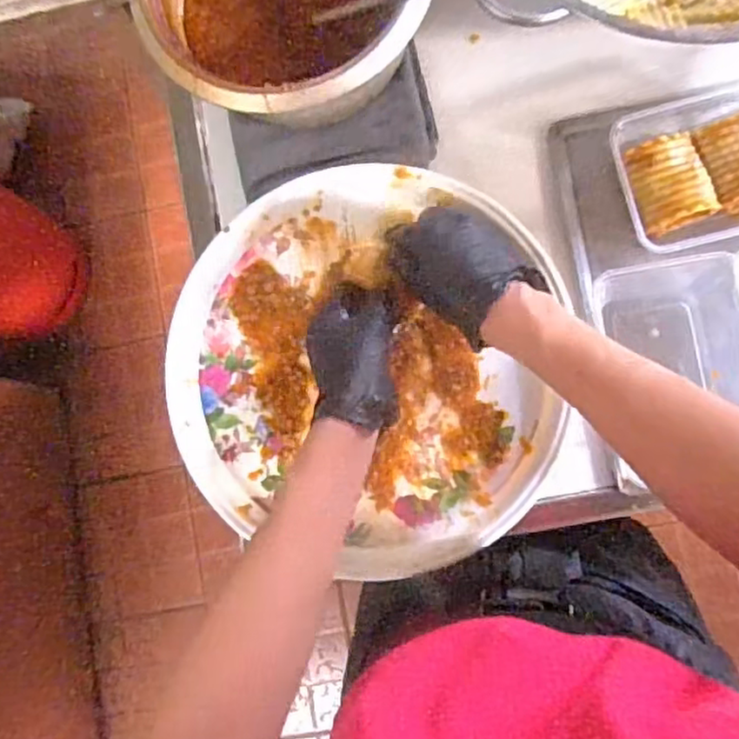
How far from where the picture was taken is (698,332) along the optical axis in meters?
0.545

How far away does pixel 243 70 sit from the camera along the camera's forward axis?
58.1cm

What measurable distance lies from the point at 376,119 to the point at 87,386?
1.157 m

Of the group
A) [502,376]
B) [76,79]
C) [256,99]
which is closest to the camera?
[256,99]

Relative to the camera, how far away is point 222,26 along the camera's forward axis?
56.8 centimetres

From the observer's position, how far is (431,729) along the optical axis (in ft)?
1.018

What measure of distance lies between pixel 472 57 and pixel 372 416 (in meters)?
0.359

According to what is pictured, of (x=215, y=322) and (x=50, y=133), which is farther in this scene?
(x=50, y=133)

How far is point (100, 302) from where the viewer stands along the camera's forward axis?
1.556 meters

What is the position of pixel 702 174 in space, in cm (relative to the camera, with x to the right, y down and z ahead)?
(27.6, -16.1, 53.9)

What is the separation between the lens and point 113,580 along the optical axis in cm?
146.1

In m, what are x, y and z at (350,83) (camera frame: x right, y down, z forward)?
(-0.014, -0.216, 0.493)

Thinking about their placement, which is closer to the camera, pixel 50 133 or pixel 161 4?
pixel 161 4

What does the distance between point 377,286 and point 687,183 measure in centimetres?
26.9

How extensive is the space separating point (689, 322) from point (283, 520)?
0.372m

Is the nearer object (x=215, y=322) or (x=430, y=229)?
(x=430, y=229)

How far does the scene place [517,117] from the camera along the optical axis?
23.27 inches

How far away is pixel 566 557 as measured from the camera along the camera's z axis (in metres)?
0.525

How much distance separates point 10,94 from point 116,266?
1.516 feet

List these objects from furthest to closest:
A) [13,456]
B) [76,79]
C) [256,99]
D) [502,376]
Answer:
[76,79] → [13,456] → [502,376] → [256,99]

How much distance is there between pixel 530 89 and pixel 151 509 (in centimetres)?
133.2

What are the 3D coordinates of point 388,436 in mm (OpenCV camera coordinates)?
(17, 59, 576)

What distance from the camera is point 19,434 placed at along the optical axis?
4.412 feet
